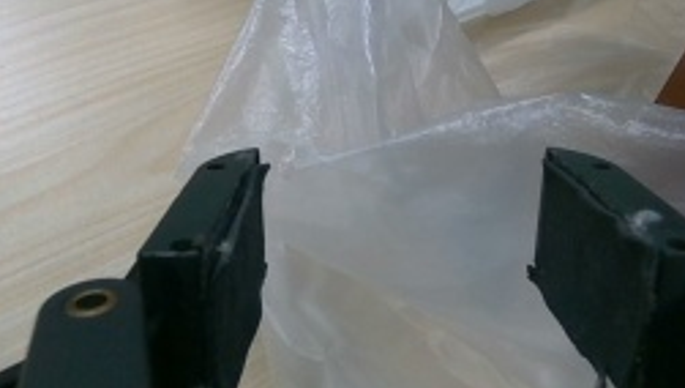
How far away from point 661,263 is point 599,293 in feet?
0.05

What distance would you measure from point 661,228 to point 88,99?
243 millimetres

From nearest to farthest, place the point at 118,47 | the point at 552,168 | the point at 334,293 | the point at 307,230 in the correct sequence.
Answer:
the point at 552,168, the point at 307,230, the point at 334,293, the point at 118,47

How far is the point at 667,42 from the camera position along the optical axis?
301 millimetres

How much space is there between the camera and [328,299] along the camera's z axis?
0.20m

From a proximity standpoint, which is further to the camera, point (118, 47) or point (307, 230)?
point (118, 47)

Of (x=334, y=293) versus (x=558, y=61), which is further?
(x=558, y=61)

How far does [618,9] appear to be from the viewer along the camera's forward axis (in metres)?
0.32

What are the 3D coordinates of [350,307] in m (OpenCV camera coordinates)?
(0.003, 0.037, 0.199)

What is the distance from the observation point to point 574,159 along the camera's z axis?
0.309ft

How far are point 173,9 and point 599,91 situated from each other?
22.2cm

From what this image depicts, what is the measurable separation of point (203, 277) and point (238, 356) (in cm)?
1.8

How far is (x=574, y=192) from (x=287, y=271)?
129mm

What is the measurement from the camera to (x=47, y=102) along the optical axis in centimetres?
25.5

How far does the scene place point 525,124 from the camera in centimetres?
10.8

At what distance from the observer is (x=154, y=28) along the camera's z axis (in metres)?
0.29

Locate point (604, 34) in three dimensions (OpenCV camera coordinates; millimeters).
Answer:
(143, -87, 314)

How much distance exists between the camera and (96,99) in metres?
0.26

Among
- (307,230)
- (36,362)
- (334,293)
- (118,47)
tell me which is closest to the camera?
(36,362)

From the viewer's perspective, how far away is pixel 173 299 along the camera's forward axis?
0.07 meters

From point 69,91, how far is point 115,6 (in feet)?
0.22

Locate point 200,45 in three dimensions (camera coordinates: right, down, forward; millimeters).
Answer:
(-70, -74, 290)

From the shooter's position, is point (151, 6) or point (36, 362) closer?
point (36, 362)
